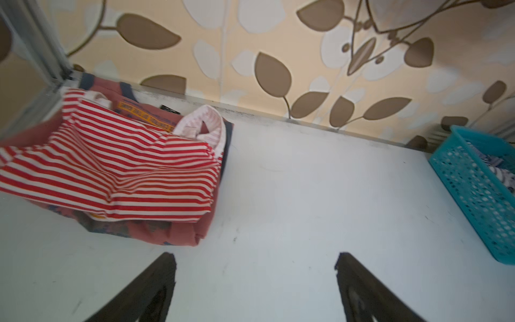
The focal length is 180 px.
approach-axis distance from the jaw tips to the folded reddish garment at [183, 236] (cm) = 10.2
the folded reddish garment at [183, 236] L/R of the jaws = left
